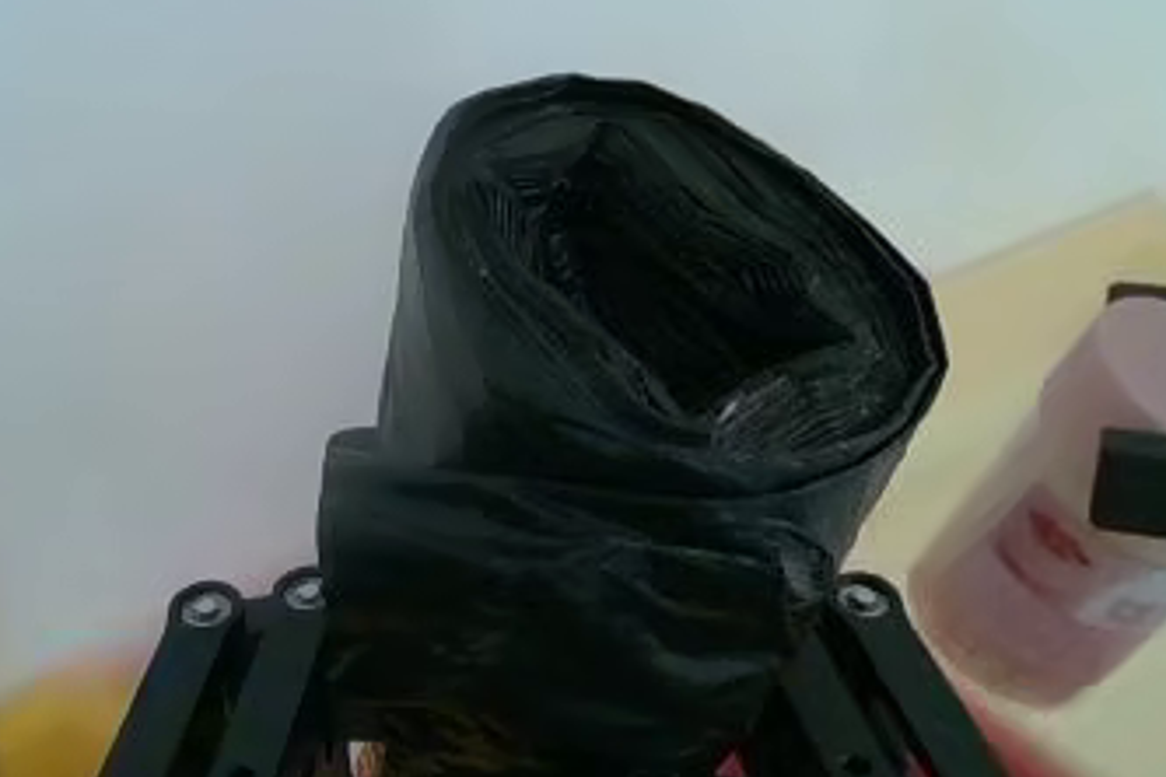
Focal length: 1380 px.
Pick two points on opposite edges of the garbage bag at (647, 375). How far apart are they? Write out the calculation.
Actual size: about 6.8 cm
Opposite edges: (518, 768), (730, 123)
Apparent size = sqrt((730 - 518)^2 + (768 - 123)^2) = 679 px
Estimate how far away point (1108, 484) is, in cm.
23.4
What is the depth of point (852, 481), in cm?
12.4
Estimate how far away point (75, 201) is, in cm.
29.2
